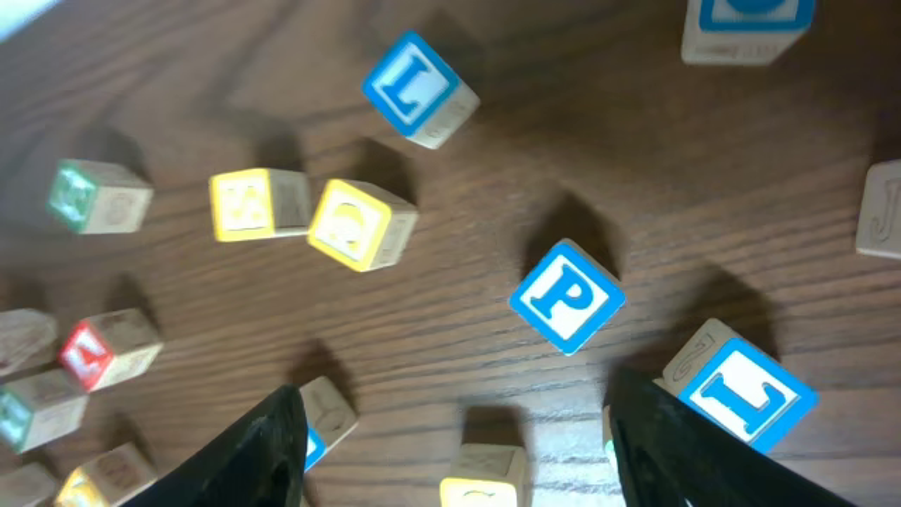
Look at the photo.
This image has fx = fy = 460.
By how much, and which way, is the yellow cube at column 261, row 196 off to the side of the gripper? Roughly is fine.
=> left 8cm
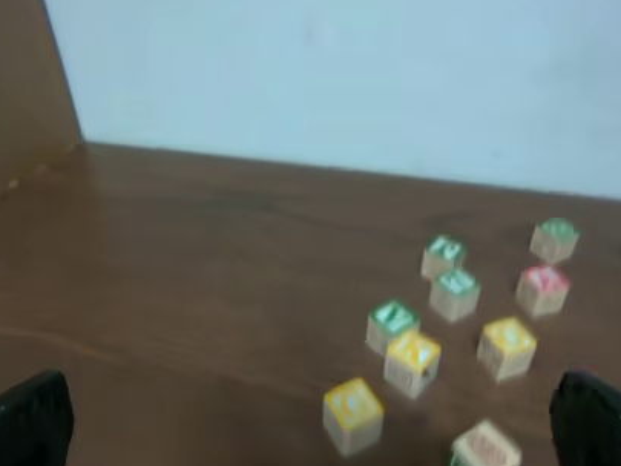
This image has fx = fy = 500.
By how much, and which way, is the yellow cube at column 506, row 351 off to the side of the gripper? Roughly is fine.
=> right 14cm
